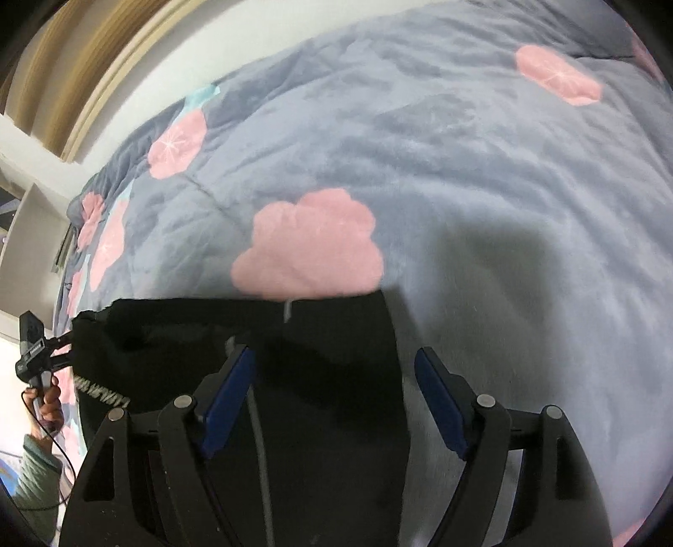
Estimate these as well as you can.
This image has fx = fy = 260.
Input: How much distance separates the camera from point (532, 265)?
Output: Around 125 mm
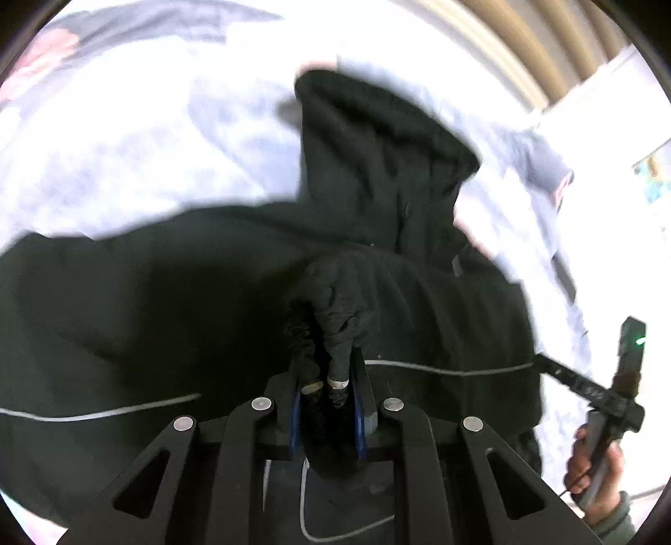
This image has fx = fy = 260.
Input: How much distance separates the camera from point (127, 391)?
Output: Around 114 mm
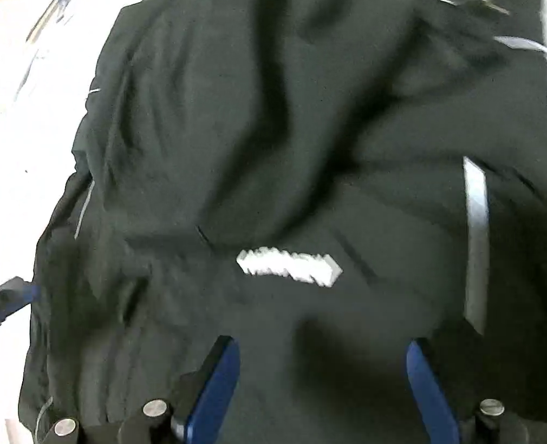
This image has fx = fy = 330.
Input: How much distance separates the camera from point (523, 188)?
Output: Around 107 mm
